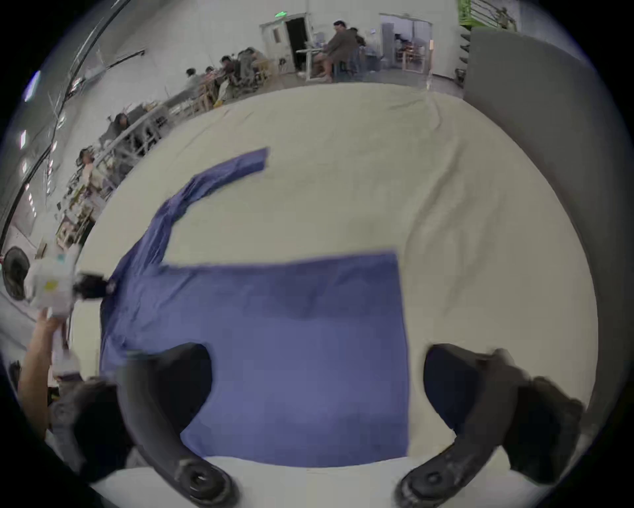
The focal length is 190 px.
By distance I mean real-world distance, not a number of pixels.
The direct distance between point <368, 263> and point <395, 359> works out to 10.8 centimetres.
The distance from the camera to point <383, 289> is 18.9 centimetres.
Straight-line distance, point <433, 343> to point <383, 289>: 8.1 centimetres.
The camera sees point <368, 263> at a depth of 20.8 centimetres.
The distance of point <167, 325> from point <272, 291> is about 17.6 centimetres.
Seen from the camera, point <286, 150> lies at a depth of 36.0 centimetres.
